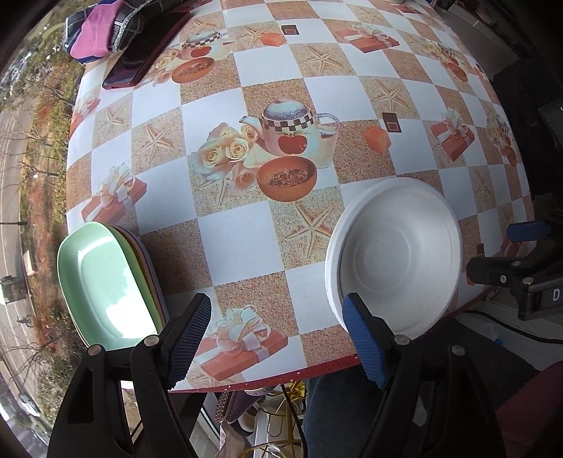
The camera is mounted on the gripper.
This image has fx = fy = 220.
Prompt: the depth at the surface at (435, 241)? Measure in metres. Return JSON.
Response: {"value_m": 0.165}

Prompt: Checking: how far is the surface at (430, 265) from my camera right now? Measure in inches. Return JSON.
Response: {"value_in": 6.7}

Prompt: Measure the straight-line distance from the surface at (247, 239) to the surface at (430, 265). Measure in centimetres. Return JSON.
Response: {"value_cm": 17.7}

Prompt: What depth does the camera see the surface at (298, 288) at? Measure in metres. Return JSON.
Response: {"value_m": 0.190}

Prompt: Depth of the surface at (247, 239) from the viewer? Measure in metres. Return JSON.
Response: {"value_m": 0.188}

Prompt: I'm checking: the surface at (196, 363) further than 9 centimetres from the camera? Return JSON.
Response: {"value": true}

